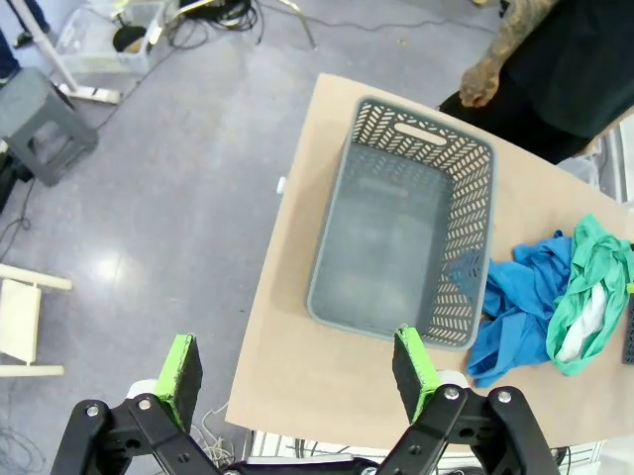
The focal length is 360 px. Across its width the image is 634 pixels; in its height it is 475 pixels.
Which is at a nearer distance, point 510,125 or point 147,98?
point 510,125

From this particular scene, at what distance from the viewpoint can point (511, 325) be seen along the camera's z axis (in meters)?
0.505

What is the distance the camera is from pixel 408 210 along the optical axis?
0.563 m

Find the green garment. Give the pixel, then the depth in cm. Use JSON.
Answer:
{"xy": [589, 297], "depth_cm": 47.6}

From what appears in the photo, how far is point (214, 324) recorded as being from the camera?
4.254 ft

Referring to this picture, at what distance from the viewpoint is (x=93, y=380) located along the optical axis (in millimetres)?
1167

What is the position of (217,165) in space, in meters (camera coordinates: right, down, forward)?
(-0.407, -0.302, 1.411)

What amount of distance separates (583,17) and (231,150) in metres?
1.316

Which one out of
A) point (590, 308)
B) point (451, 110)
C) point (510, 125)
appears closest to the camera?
point (590, 308)

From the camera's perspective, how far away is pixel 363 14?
168.0 centimetres

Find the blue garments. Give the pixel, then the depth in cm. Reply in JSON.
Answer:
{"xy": [520, 302], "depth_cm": 51.5}

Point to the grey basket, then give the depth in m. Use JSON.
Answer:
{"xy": [396, 247], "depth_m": 0.549}

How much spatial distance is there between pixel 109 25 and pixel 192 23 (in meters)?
0.489

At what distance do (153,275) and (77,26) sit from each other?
4.682 feet

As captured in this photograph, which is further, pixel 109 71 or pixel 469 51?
pixel 469 51

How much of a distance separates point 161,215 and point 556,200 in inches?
52.05

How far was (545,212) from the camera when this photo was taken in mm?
618

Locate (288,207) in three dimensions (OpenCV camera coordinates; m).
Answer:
(-0.043, -0.049, 0.538)

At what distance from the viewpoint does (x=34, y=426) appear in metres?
1.064

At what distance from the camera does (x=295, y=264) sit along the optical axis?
1.725ft
